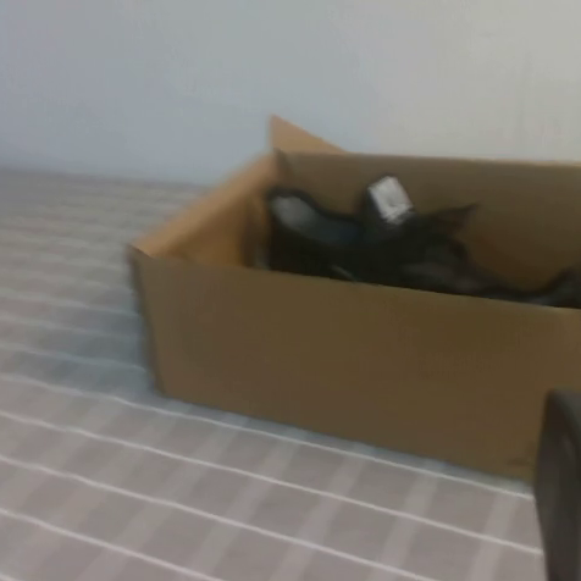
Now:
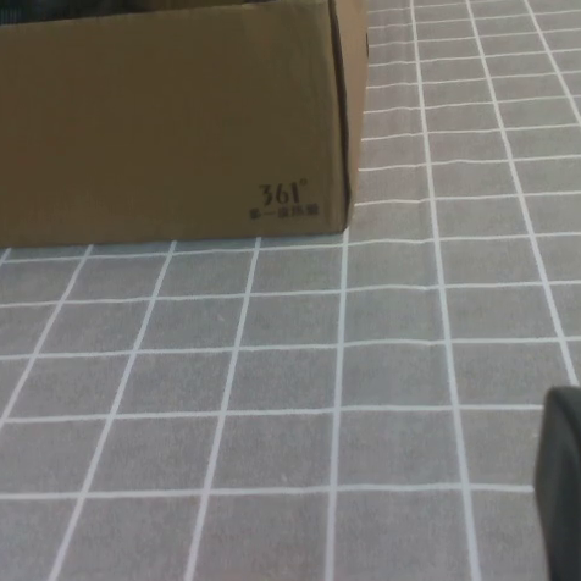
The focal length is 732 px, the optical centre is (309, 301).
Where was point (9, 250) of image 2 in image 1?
[301, 427]
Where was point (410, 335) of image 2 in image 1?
out of view
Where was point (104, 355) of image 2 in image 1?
[370, 561]
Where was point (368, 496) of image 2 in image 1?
out of view
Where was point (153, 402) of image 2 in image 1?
out of view
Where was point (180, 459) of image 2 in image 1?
out of view
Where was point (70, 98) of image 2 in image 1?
[391, 336]
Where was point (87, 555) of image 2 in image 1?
out of view
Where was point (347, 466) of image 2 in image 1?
out of view
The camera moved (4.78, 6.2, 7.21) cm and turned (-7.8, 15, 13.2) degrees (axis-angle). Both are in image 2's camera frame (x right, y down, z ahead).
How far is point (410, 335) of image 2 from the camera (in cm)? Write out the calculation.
Same point in image 1: out of view, so can't triangulate
Estimated depth ≈ 33.6 cm
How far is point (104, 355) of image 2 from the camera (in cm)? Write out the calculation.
Same point in image 1: (370, 561)
Lens distortion: small
With the camera's turn undone = (370, 561) rotated by (7.8, -15, -13.2) degrees = (225, 456)
Disparity in x = 225 - 104 = 121 px
Pixels from centre = 225 - 309 = -84 px
Depth = (focal length · move right - pixels from centre · move ahead) / disparity = (732 · 4.78 - (-84) · 7.21) / 121 = (3498.96 - (-605.64)) / 121 = 4104.6 / 121 = 33.9 cm
